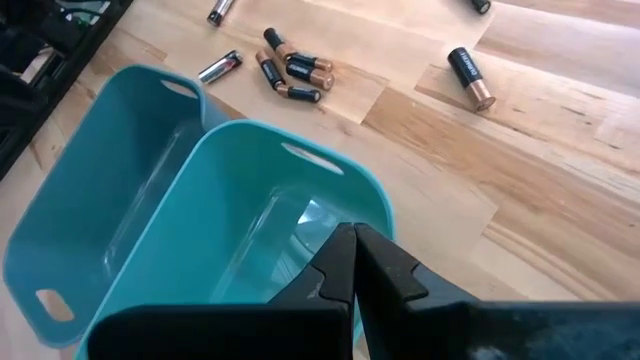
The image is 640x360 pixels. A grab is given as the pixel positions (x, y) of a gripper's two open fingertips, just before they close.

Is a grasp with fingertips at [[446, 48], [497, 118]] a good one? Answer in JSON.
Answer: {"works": true}

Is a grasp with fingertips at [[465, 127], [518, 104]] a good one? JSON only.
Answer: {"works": false, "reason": "slips"}

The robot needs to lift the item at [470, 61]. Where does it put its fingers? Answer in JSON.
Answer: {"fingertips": [[446, 92], [495, 69]]}

